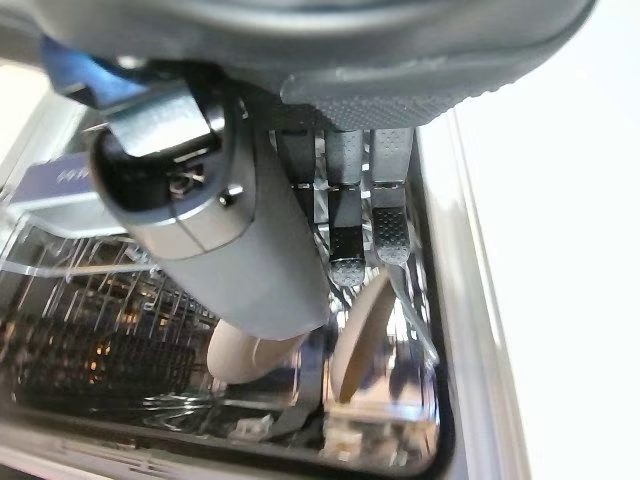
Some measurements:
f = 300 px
How much farther into the scene does the point at (584, 154) lie than the point at (572, 315) (cm)? Reply in plain English.
4.1 centimetres behind.

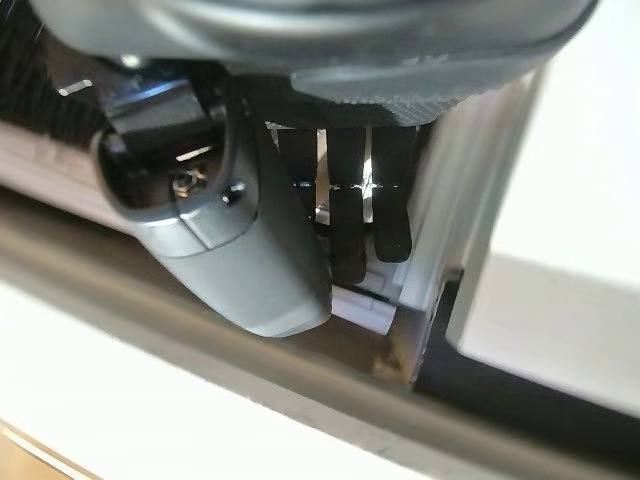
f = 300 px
How much farther into the scene does the point at (621, 318) lie than the point at (267, 174) (cm)? Reply in plain English.
2.6 centimetres behind.

